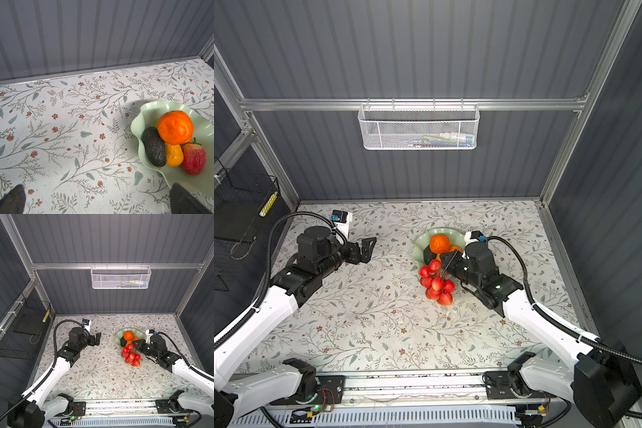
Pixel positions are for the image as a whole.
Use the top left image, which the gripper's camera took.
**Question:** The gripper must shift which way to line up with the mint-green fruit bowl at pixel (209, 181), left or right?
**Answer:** Easy: right.

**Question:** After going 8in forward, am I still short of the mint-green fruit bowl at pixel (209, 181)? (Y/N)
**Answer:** N

